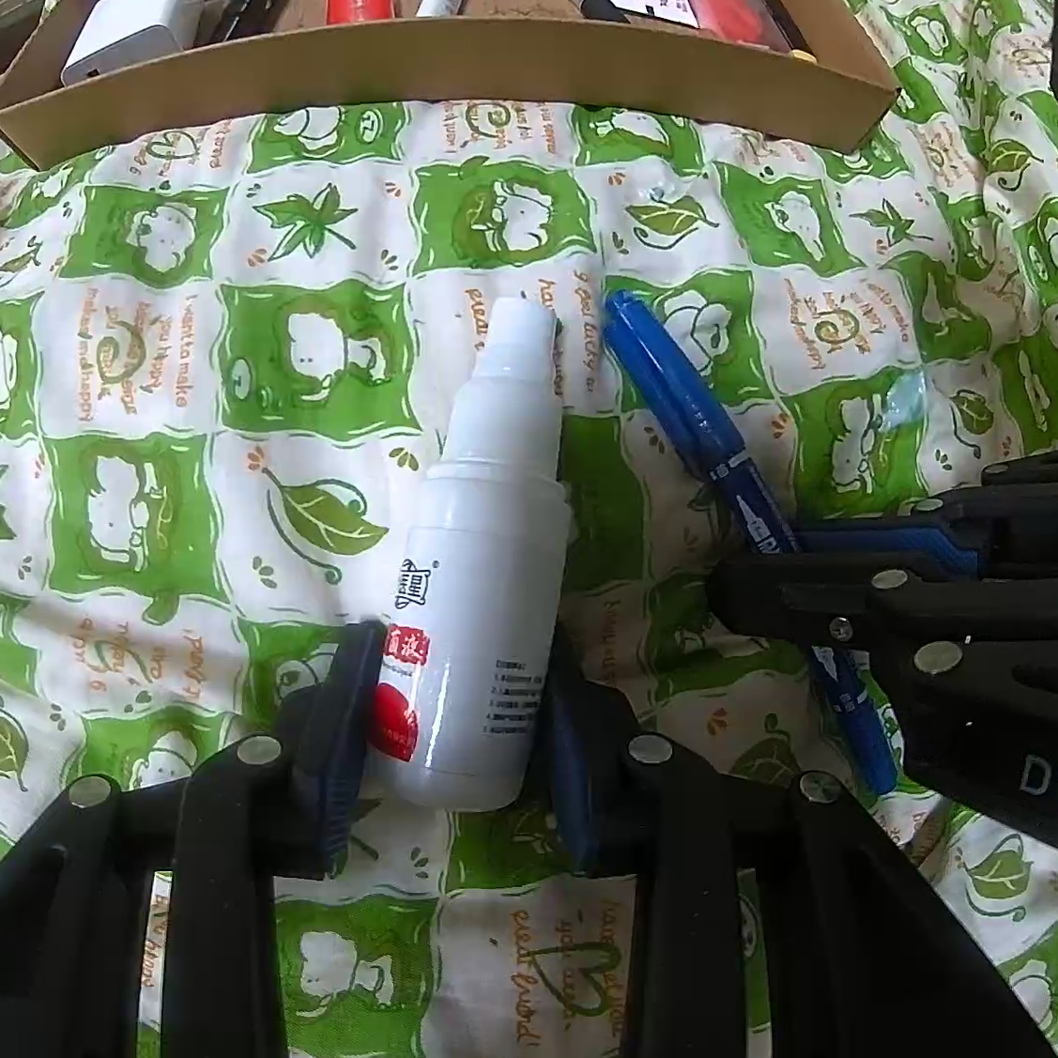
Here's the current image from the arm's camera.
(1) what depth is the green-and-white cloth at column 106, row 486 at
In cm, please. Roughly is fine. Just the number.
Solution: 11
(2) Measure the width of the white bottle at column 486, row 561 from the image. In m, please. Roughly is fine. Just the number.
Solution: 0.03
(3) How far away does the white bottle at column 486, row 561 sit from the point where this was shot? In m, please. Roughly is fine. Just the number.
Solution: 0.09
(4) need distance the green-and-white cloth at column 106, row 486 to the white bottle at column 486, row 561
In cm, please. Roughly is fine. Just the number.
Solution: 8
